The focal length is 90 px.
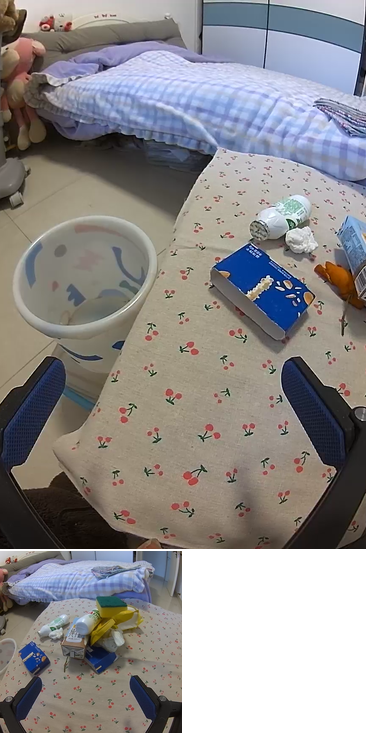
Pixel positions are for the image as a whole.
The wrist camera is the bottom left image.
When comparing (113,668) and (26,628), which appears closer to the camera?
(113,668)

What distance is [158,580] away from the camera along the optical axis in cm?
206.4

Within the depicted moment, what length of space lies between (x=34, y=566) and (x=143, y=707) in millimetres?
1663

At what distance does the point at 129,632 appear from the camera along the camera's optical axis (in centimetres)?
29.2

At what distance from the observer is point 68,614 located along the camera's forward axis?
1.223ft

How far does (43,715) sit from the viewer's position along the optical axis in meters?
0.143

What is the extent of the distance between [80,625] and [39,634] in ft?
0.520

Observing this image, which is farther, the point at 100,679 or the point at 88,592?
the point at 88,592

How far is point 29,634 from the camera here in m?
0.324

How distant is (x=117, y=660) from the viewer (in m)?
0.229

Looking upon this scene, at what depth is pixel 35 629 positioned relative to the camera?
0.339 m

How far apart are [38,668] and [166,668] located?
12.90 inches

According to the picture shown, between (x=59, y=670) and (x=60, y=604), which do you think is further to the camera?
(x=60, y=604)

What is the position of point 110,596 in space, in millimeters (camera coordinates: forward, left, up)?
(412, -91, 210)

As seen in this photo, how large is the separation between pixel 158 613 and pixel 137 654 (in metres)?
0.267

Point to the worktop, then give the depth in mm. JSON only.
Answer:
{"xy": [100, 705], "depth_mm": 162}

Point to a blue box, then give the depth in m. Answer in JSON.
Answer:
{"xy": [34, 658], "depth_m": 0.214}

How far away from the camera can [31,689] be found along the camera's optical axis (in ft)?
0.246

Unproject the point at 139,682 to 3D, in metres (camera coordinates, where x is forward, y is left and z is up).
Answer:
(0.088, -0.050, -0.042)
